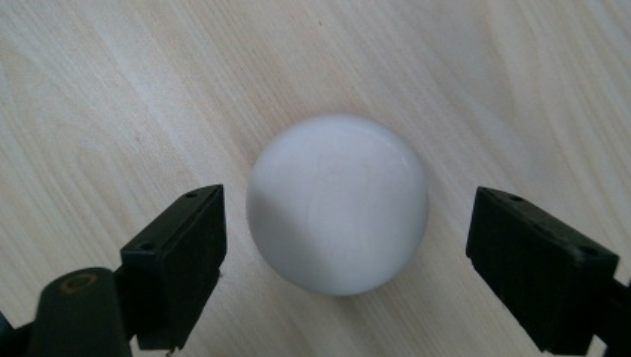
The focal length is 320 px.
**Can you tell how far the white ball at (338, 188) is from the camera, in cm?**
Approximately 10.9 cm.

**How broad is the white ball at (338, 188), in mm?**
I'd put it at 61 mm.

